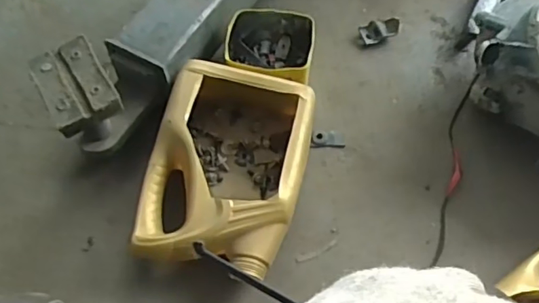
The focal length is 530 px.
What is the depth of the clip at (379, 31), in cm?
93.5
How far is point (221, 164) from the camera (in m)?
0.702
